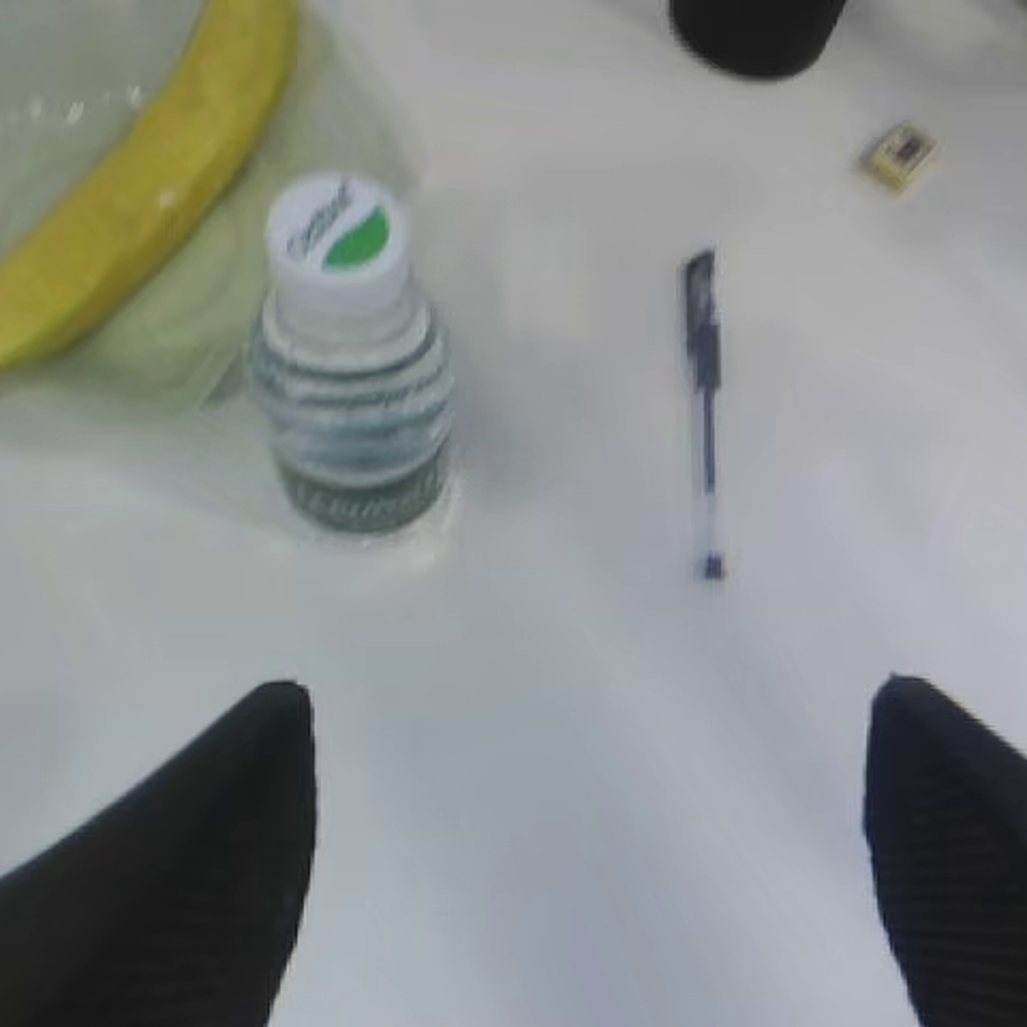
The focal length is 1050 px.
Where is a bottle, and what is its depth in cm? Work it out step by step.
Location: (347, 364)
Edge pixels: (250, 386), (437, 325)
Apparent size = √((437 - 250)² + (386 - 325)²) = 197 px
Actual size ≈ 5.3 cm
Distance = focal length · actual size / apparent size = 1050 · 5.3 / 197 = 28.2 cm
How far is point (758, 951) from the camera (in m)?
0.360
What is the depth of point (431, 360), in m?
0.288
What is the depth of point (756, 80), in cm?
50.1
